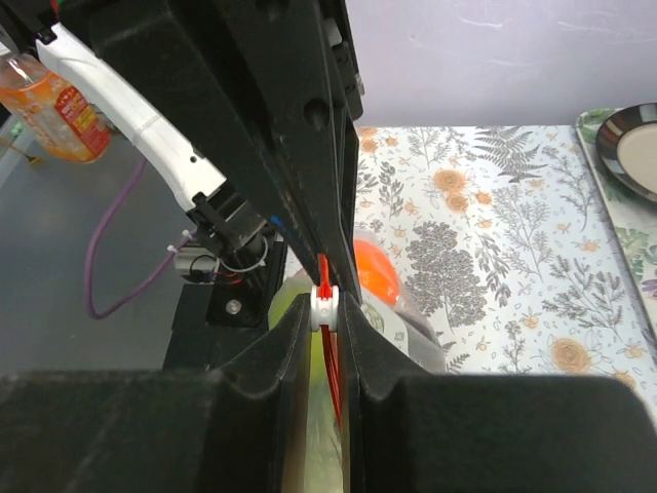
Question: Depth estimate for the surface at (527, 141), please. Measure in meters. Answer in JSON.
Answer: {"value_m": 0.624}

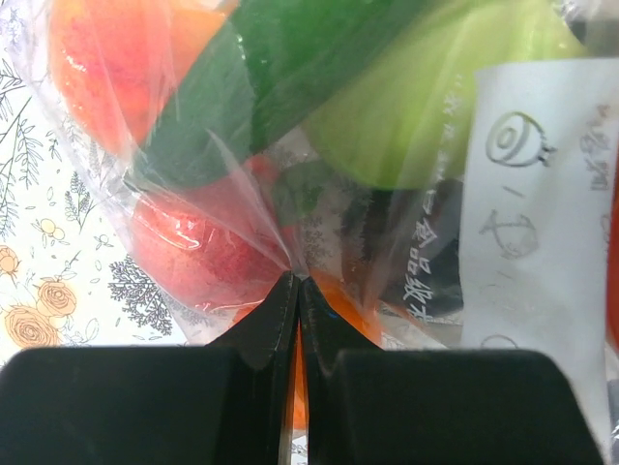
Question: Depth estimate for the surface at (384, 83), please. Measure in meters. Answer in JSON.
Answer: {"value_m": 0.144}

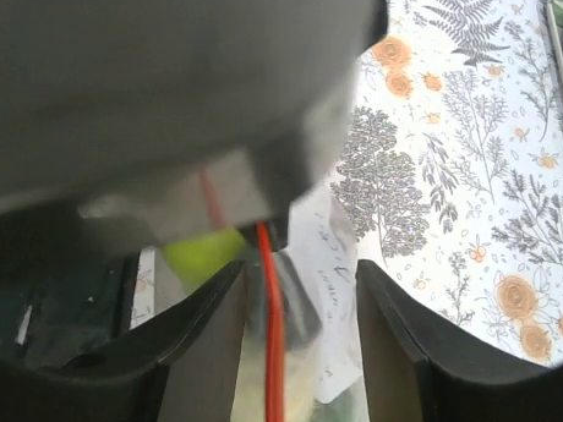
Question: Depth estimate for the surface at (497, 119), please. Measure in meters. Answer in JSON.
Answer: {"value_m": 0.498}

